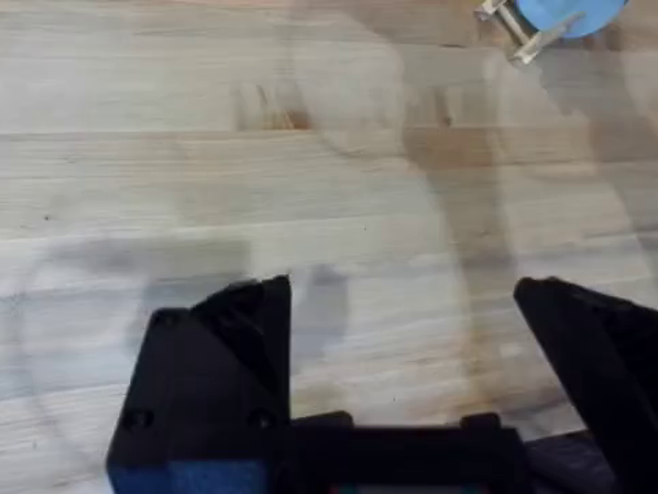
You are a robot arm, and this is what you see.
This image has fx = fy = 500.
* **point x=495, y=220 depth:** 58 cm.
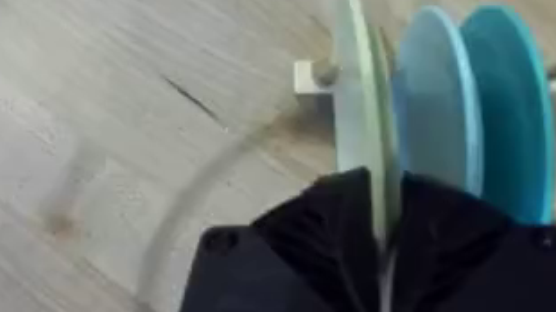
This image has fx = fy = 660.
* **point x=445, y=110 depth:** 22 cm.
